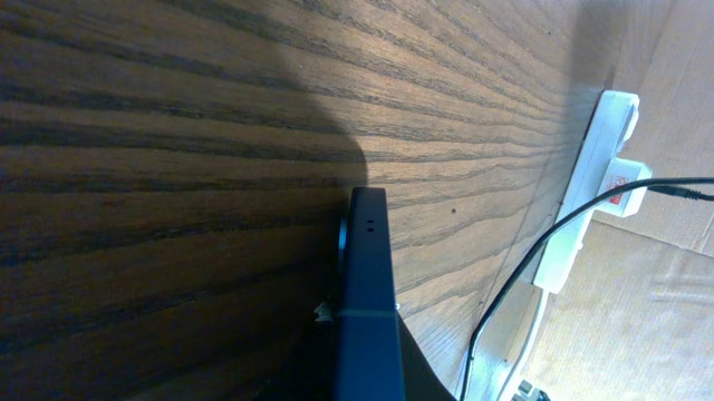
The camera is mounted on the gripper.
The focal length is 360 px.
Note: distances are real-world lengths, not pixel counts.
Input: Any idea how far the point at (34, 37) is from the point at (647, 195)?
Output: 83.2 cm
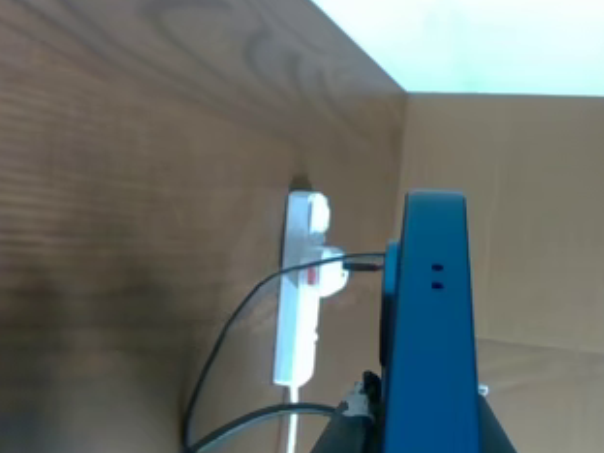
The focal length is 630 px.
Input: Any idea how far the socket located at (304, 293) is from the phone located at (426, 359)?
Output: 59.4 cm
